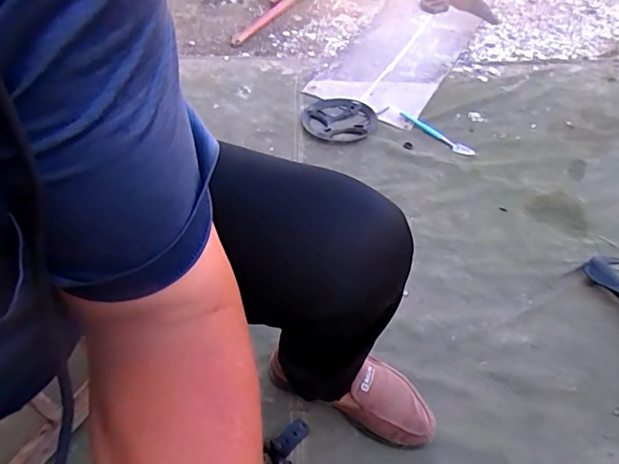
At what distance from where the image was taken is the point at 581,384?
81.1 cm

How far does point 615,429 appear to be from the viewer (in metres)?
0.764

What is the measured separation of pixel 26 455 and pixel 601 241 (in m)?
1.042

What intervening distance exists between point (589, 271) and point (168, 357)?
868mm

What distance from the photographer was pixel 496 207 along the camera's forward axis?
3.445 feet

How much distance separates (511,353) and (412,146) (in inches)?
21.17

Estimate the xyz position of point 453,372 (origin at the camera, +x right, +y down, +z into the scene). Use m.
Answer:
(0.231, 0.226, 0.825)

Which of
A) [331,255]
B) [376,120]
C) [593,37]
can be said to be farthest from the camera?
[593,37]

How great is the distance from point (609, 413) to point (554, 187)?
0.492 metres

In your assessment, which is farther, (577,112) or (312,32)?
(312,32)

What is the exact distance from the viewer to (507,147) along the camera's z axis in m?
1.192

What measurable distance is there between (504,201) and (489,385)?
16.20 inches

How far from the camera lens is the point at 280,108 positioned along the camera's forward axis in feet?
4.180

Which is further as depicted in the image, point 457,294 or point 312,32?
point 312,32

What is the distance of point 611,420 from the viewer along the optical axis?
77.3 centimetres

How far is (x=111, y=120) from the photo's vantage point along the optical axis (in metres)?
0.196

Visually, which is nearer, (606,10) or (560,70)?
(560,70)

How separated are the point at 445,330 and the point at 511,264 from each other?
20.4 cm

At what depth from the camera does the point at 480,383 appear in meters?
0.814

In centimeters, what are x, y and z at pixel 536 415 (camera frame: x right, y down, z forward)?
(34.6, 28.0, 77.9)

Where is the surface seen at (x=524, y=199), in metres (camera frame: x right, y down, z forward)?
(0.449, -0.069, 1.062)

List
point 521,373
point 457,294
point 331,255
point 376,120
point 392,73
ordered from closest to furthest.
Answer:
point 331,255, point 521,373, point 457,294, point 376,120, point 392,73

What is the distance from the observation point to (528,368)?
83.1 centimetres
